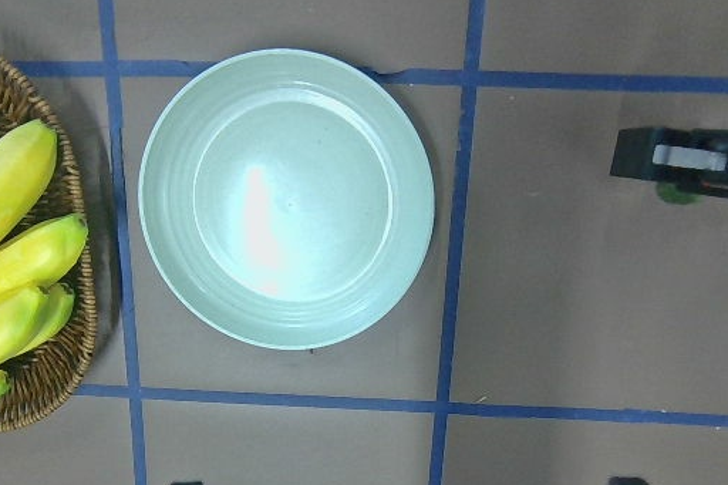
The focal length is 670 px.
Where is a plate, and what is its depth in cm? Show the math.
Position in the image: (286, 191)
Edge pixels: (179, 92), (393, 306)
Apparent size = √((393 − 179)² + (306 − 92)²) = 303 px
True size ≈ 19.6 cm
Depth = focal length × true size ÷ apparent size = 670 × 19.6 ÷ 303 = 43.3 cm
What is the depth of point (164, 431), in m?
0.53
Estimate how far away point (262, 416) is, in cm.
51.7
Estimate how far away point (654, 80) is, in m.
0.43
